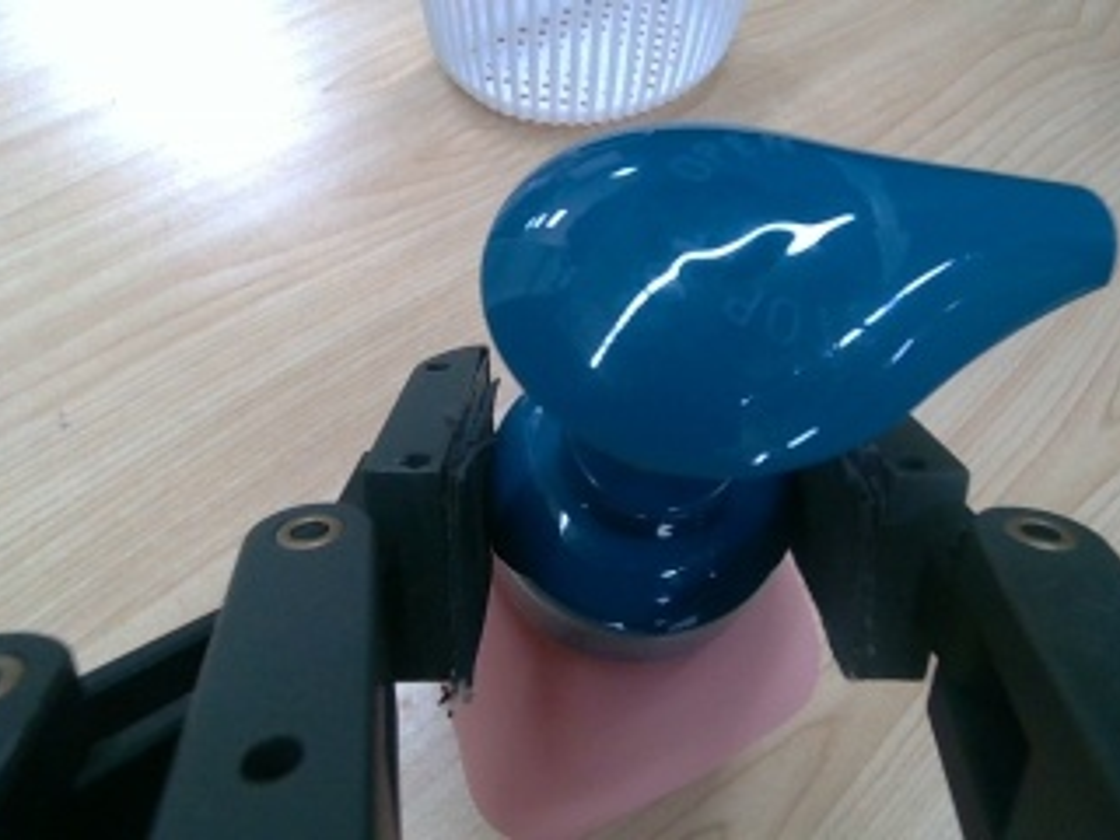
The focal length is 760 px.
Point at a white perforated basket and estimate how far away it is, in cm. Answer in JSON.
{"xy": [575, 61], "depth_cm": 26.9}
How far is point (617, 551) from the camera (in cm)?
9.2
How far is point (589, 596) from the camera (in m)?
0.09
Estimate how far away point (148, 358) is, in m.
0.24
